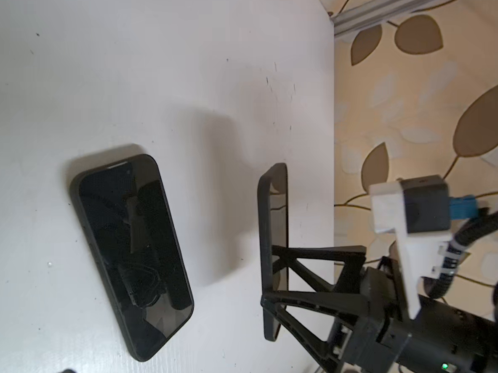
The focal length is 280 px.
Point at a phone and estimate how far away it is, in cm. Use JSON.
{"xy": [118, 193], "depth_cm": 20.8}
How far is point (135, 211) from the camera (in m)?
0.22
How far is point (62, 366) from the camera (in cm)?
18.8
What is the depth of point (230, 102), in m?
0.33
